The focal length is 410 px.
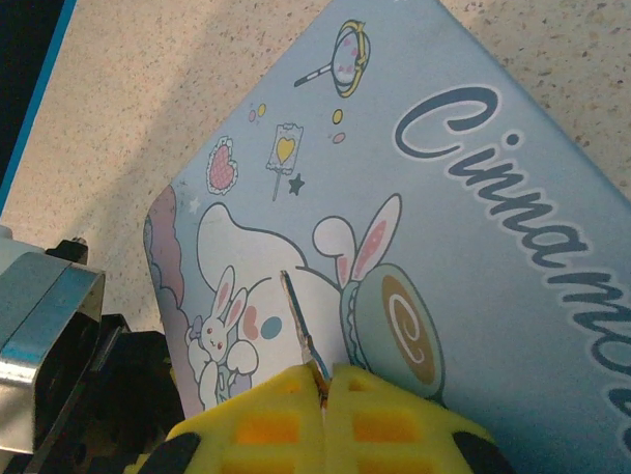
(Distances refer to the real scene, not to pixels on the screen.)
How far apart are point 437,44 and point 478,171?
3.2cm

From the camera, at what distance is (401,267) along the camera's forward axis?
87 mm

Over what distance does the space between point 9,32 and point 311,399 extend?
2.121 feet

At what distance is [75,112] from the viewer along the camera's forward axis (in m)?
0.420

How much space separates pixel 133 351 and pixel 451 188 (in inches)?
5.72

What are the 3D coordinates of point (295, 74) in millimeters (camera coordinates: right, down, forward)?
(-6, -48, 119)

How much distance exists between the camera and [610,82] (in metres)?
0.137

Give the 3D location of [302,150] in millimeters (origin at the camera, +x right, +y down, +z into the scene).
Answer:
(-4, -24, 112)

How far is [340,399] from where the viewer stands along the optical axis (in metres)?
0.074

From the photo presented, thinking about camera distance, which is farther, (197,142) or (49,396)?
(197,142)

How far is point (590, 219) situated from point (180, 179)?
0.129 meters

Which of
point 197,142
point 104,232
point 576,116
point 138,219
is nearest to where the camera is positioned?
point 576,116

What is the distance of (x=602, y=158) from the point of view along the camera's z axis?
0.135m

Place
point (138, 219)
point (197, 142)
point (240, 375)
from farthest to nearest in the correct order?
point (138, 219), point (197, 142), point (240, 375)

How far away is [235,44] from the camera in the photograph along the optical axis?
0.883ft

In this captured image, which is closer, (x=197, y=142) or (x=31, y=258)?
(x=31, y=258)

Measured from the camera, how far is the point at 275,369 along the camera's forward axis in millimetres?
108

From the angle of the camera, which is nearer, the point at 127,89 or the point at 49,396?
the point at 49,396

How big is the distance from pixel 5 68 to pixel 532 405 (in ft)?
2.217

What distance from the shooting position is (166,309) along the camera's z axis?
14.4cm

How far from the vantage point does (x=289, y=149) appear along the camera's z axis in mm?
115

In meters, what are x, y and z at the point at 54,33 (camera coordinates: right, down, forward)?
(-0.346, -0.269, 0.534)
